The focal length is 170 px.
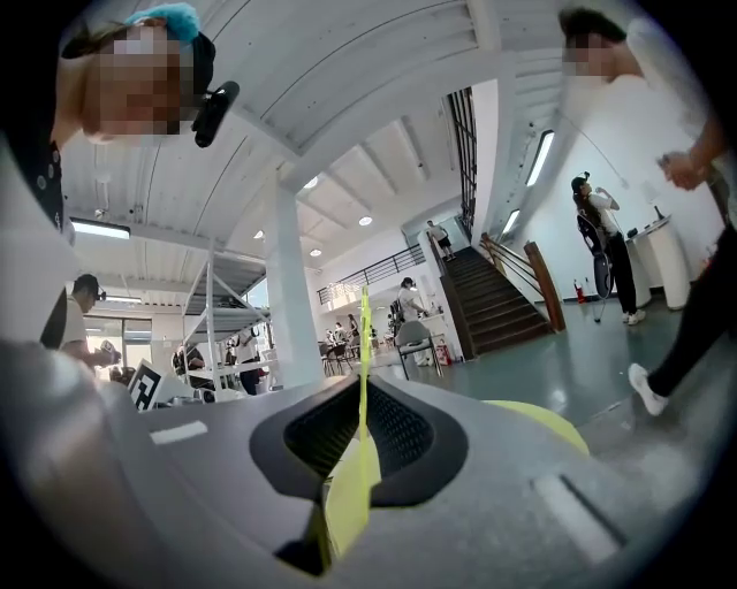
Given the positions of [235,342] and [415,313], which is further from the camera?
[415,313]

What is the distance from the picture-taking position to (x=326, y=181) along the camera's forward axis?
526.5 cm

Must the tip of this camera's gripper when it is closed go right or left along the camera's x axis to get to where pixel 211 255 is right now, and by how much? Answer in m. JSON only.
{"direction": "left", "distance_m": 1.064}

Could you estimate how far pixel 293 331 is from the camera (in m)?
1.12

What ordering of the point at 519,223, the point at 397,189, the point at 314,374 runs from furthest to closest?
1. the point at 397,189
2. the point at 519,223
3. the point at 314,374

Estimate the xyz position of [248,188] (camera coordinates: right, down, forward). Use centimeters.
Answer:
(-130.2, -112.5, 152.7)

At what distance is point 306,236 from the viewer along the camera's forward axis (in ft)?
25.29

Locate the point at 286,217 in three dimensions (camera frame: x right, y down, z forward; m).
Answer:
(-0.721, -0.649, 1.408)

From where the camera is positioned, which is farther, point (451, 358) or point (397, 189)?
point (397, 189)

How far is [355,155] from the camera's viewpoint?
4.72 metres

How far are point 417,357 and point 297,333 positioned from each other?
2.27 metres

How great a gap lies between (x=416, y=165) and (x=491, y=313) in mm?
5615

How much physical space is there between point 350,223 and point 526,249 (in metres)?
7.12

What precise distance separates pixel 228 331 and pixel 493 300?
160.51 inches

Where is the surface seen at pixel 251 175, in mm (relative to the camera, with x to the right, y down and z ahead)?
(-1192, -1192, 1409)

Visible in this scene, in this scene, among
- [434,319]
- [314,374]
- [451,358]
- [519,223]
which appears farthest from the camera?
[519,223]

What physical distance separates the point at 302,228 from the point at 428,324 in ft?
22.30

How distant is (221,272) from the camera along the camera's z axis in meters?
1.25

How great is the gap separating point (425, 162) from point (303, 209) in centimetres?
494.3

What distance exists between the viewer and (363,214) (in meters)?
7.40

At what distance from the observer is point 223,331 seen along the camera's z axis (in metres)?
1.63

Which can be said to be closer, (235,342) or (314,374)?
(314,374)

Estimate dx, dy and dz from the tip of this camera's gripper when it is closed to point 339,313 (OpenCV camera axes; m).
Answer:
(-1.287, 1.012, 7.850)

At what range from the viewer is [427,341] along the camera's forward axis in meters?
2.30

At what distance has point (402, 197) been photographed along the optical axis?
6.86 metres

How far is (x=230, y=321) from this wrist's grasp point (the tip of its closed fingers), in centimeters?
169.6

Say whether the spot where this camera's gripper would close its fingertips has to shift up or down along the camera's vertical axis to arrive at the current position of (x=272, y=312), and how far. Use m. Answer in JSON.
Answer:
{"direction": "down", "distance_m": 0.109}
